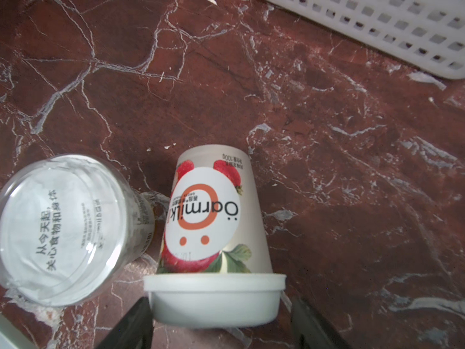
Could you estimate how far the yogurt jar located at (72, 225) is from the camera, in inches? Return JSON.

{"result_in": 4.4}

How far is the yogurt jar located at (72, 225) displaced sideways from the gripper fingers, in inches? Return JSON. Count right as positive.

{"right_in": -3.1}

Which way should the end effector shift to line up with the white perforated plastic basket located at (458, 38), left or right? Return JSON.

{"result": "right"}

